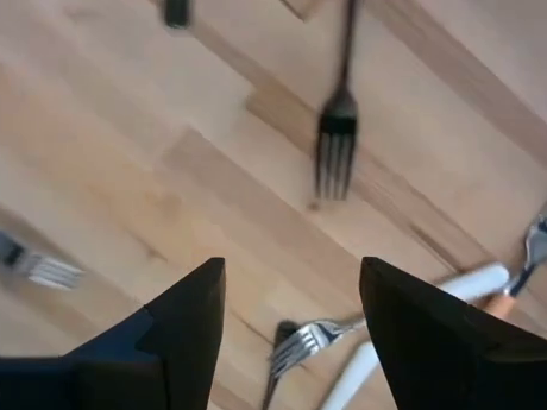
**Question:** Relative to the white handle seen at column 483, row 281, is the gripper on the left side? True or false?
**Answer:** True

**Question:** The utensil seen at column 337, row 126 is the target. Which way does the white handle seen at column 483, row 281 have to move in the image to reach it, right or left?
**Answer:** Left

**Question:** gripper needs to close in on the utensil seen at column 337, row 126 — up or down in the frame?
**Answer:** Up

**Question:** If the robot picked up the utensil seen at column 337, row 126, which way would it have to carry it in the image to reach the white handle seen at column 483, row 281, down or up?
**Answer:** Down

